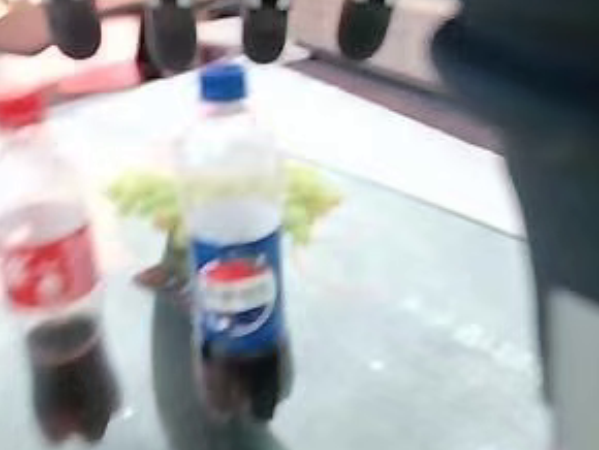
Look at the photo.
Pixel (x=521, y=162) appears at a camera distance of 6.8 cm.
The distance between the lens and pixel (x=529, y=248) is 8.2 cm.
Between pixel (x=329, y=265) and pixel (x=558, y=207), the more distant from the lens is pixel (x=329, y=265).
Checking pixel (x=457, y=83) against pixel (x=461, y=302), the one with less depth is pixel (x=457, y=83).
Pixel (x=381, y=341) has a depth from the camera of 50.6 cm.
